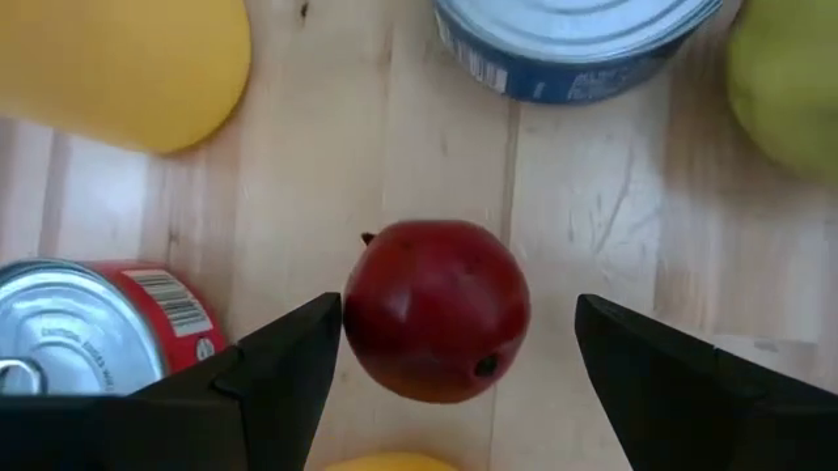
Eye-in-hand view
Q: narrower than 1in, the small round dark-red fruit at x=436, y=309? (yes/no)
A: No
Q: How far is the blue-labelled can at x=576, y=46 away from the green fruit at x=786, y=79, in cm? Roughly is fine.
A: Around 4cm, point to point.
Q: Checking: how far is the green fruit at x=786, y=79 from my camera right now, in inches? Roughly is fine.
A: Looks like 3in.
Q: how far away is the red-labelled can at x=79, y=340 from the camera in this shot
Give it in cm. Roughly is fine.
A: Close to 13cm.
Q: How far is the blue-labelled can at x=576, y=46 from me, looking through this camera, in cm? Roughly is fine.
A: Estimated at 10cm.
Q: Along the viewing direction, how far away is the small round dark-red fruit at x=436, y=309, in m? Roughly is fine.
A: Estimated at 0.09m.
